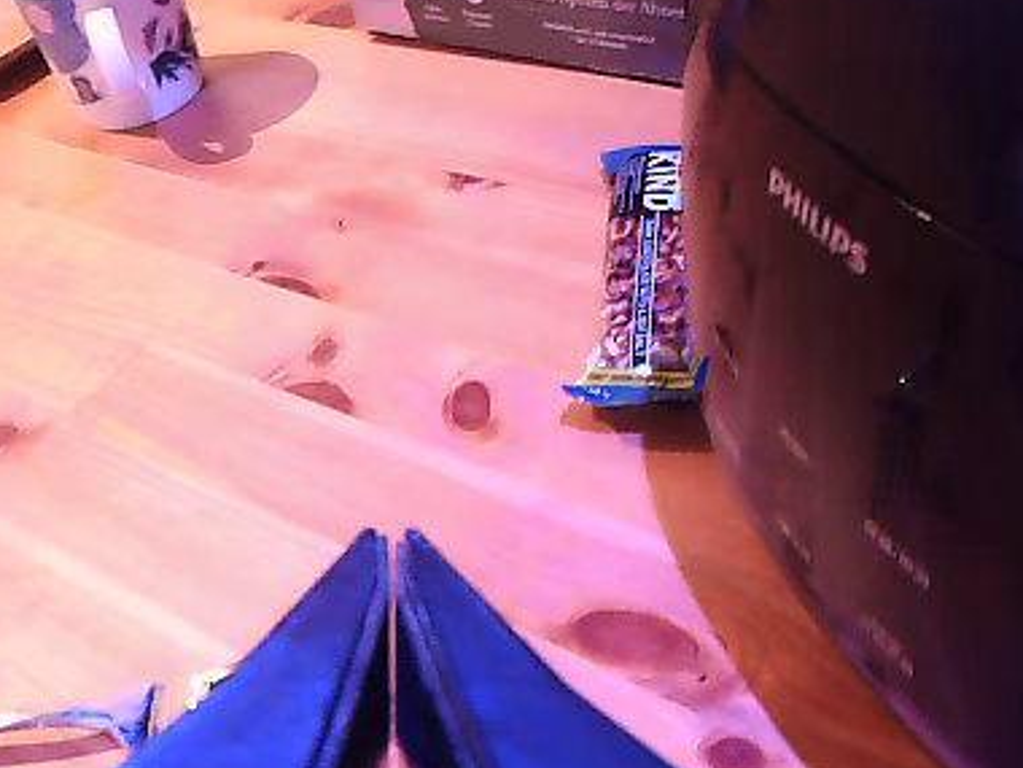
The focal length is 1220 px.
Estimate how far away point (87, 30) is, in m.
0.596
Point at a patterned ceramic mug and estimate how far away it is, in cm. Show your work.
Position in the image: (100, 1)
Endpoints: (42, 47), (185, 0)
Apparent size = sqrt((185 - 42)**2 + (47 - 0)**2) = 151 px
Real size ~ 7.5 cm
Depth = focal length * real size / apparent size = 1220 * 7.5 / 151 = 60.6 cm
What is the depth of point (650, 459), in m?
0.397
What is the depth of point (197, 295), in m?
0.520
